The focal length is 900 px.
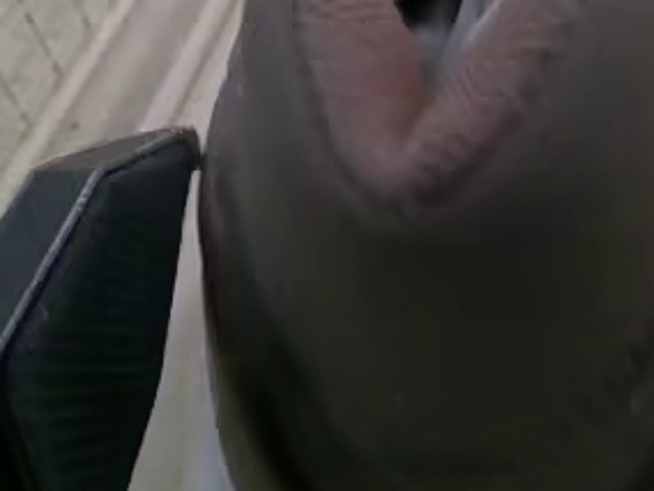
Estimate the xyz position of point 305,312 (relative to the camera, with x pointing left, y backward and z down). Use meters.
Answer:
(0.002, -0.074, 0.005)

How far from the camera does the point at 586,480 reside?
71 millimetres

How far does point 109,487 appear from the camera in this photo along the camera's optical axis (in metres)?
0.076

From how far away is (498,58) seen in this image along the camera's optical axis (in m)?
0.064

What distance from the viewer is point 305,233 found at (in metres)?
0.072

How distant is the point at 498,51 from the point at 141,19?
0.575 feet

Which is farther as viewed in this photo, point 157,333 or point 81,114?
point 81,114

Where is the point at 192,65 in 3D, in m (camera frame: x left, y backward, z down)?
(0.032, -0.209, -0.042)

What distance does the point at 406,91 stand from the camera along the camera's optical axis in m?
0.072

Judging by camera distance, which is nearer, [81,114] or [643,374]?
[643,374]

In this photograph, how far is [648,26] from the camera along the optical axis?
62 mm

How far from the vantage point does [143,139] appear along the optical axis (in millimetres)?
92

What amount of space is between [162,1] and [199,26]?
1.7 centimetres

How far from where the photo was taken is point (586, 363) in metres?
0.068

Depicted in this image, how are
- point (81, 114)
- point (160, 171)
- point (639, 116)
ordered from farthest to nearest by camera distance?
1. point (81, 114)
2. point (160, 171)
3. point (639, 116)

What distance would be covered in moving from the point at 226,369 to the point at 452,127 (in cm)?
3.5

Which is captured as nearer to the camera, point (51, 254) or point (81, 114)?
point (51, 254)

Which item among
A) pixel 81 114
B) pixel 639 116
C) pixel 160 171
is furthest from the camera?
pixel 81 114

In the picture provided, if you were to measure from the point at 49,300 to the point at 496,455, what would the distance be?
36 millimetres

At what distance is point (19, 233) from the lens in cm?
7.3

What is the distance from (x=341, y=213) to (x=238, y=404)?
1.03 inches

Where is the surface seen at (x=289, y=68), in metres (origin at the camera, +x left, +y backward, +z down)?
(0.003, -0.075, -0.015)

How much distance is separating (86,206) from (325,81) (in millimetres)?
22
